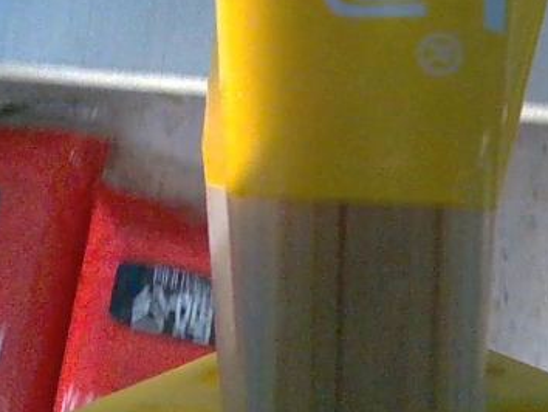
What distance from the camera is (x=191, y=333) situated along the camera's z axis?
0.607 ft

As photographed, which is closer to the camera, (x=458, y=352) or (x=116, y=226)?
(x=458, y=352)

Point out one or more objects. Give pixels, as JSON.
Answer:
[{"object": "long yellow pack", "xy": [373, 3]}]

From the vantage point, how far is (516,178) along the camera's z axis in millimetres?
196

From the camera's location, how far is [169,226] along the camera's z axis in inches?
7.50

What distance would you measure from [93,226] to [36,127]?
1.49 inches

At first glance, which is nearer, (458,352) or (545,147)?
(458,352)

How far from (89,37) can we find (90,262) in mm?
74

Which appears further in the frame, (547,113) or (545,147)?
(545,147)

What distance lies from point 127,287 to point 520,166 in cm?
13.1

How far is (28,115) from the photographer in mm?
210

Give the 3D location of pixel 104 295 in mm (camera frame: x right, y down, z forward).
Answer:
(-51, 27, 193)

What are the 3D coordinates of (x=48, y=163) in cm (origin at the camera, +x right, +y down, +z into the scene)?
(-7.1, -1.4, 19.9)

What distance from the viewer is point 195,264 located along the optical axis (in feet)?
0.605

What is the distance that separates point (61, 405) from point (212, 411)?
14.3 cm

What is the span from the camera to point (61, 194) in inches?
7.87

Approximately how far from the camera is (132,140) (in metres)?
0.219

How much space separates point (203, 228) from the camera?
19.0cm
